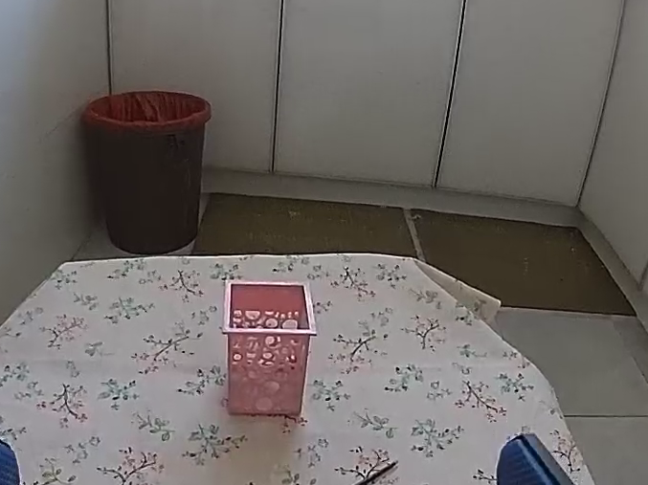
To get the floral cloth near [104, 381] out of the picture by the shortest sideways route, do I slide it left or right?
left
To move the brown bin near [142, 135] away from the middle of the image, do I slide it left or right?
left
